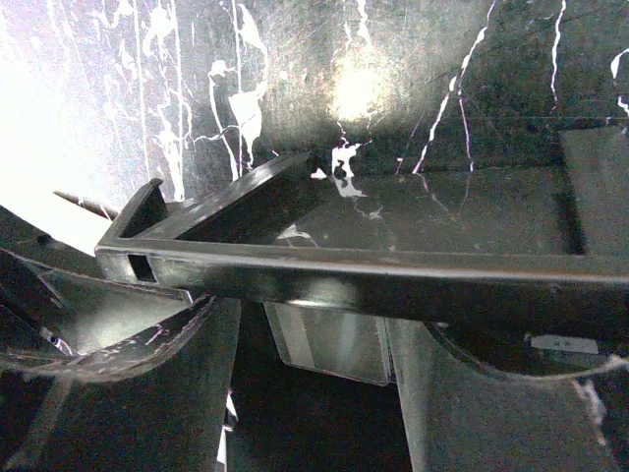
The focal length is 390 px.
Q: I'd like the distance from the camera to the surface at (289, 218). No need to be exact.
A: 0.11 meters
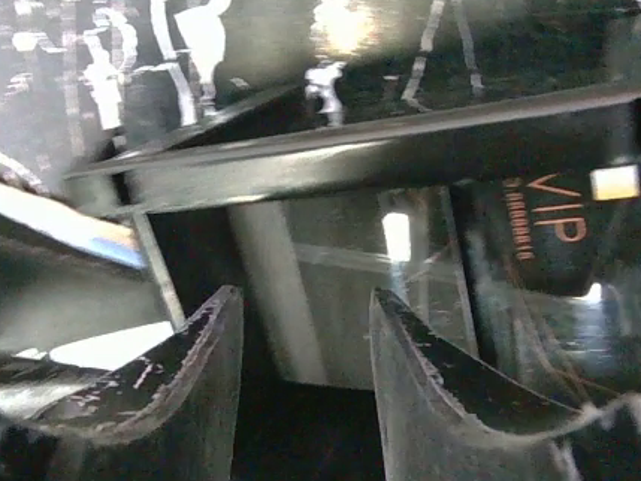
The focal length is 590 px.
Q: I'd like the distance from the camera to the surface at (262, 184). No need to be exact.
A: 0.10 meters
